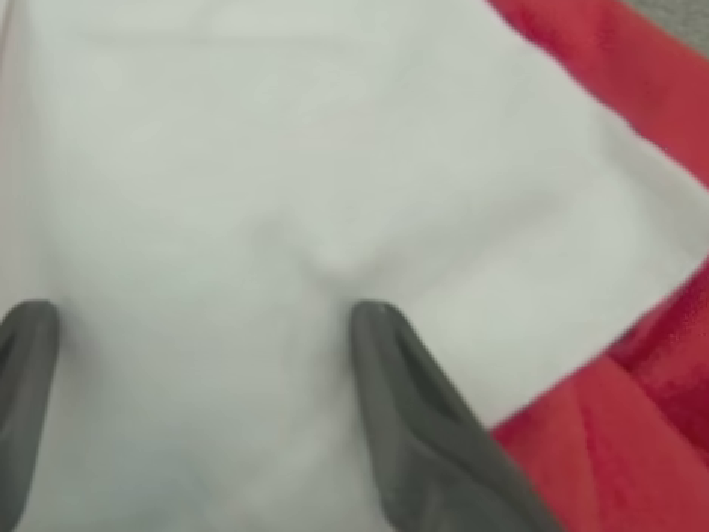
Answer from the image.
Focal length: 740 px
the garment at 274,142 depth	10.3 cm
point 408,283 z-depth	10.5 cm
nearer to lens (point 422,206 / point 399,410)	Point 399,410
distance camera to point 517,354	10.7 cm
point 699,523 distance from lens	10.3 cm
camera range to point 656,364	11.9 cm
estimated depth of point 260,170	10.0 cm
